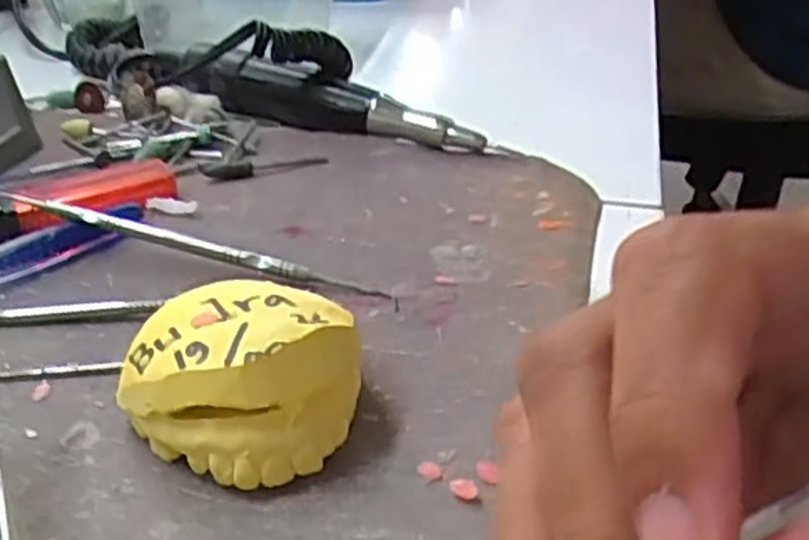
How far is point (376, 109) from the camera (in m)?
0.382
